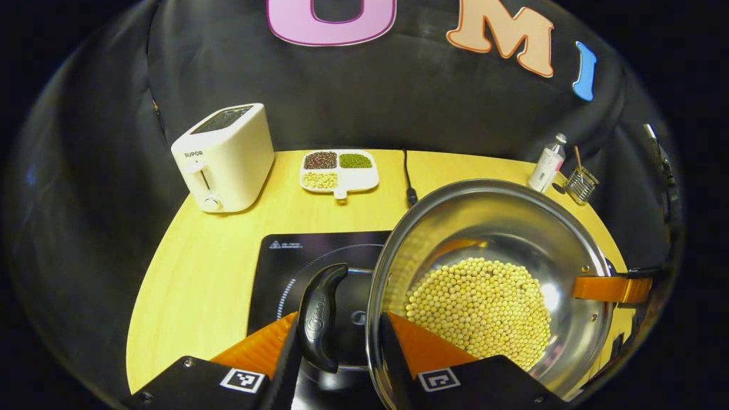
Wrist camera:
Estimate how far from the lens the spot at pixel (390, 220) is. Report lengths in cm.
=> Around 36 centimeters.
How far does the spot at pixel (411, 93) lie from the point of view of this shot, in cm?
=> Around 44 centimeters.
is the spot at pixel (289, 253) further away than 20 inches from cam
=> No.
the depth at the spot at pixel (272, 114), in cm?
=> Around 45 centimeters.
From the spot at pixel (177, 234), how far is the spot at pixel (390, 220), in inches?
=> Around 15 inches.
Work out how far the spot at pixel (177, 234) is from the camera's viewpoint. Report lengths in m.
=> Around 0.30 meters.
